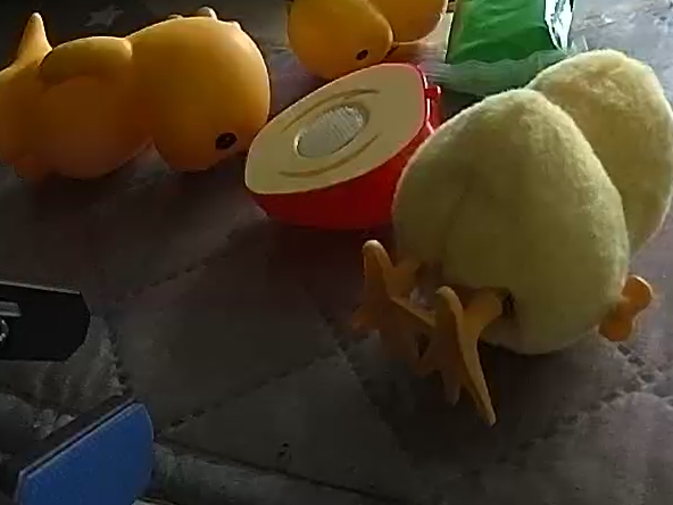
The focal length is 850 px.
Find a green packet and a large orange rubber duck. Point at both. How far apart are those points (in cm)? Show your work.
Green packet: at (512, 22), depth ≈ 26.0 cm
Large orange rubber duck: at (131, 96), depth ≈ 24.1 cm
Gap in the image plane ≈ 11.8 cm
Depth gap = 26.0 − 24.1 = 1.9 cm
Straight-line distance = √(gap in the image plane² + depth gap²) = √(11.8² + 1.9²) = 12.0 cm
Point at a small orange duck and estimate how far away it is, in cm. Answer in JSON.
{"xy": [364, 5], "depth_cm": 28.0}
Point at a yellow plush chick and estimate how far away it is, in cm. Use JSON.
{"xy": [540, 198], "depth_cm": 15.4}
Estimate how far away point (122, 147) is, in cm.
24.9
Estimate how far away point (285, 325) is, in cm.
20.6
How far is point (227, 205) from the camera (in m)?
0.25
